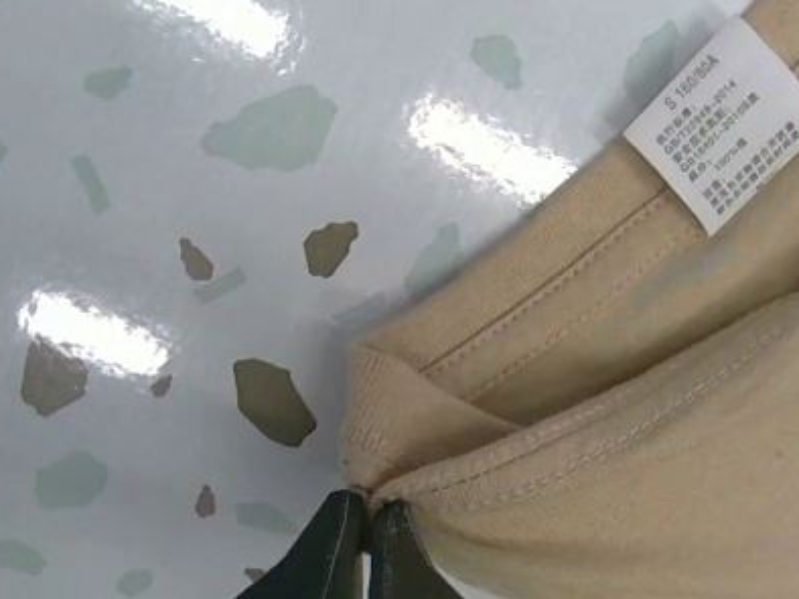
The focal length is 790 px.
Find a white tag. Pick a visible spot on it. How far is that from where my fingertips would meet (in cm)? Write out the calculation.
Where the fingertips would meet: pixel (368, 511), depth ≈ 14.8 cm
White tag: pixel (724, 135), depth ≈ 15.5 cm
Ahead = object depth − fingertip depth = 15.5 − 14.8 = 0.7 cm
Right of the fingertips ≈ 7.0 cm
Down from the fingertips ≈ -7.3 cm
Total distance = √(ahead² + right² + down²) = √(0.7² + 7.0² + (-7.3)²) = 10.1 cm
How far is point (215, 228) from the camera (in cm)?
14.9
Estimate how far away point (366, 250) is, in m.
0.155
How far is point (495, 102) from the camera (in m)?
0.151
